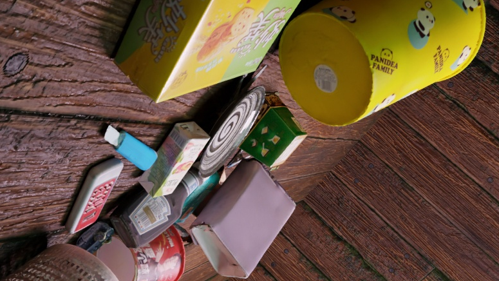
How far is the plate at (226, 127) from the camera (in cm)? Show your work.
Opposite edges: (262, 86), (200, 175)
Real span parallel to the image plane ≈ 17.9 cm
Span in the image = √((262 − 200)² + (175 − 86)²) = 108 px
Focal length ≈ 590 px
Distance = focal length × real span / span in the image = 590 × 17.9 / 108 = 97.8 cm
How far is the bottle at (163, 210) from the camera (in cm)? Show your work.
Opposite edges: (118, 236), (197, 172)
Real span parallel to the image plane ≈ 16.9 cm
Span in the image = √((197 − 118)² + (236 − 172)²) = 102 px
Distance = focal length × real span / span in the image = 590 × 16.9 / 102 = 97.8 cm
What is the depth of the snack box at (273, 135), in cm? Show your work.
Opposite edges: (277, 95), (243, 152)
Real span parallel to the image plane ≈ 12.5 cm
Span in the image = √((277 − 243)² + (152 − 95)²) = 66 px
Distance = focal length × real span / span in the image = 590 × 12.5 / 66 = 111.7 cm
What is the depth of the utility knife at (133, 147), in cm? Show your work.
Opposite edges: (105, 131), (153, 163)
Real span parallel to the image plane ≈ 7.7 cm
Span in the image = √((153 − 105)² + (163 − 131)²) = 58 px
Distance = focal length × real span / span in the image = 590 × 7.7 / 58 = 78.3 cm
